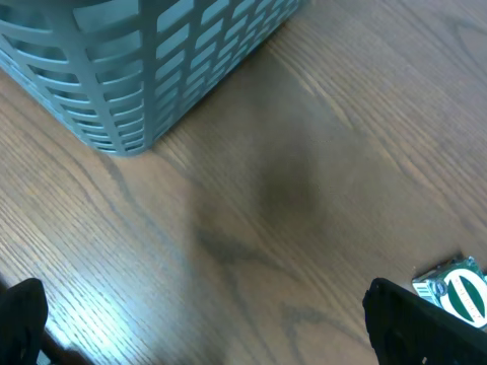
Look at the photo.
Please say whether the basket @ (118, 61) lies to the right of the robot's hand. no
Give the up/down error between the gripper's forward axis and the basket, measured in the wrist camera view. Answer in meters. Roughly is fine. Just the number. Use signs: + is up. 0.05
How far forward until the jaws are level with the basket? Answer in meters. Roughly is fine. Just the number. 0.11
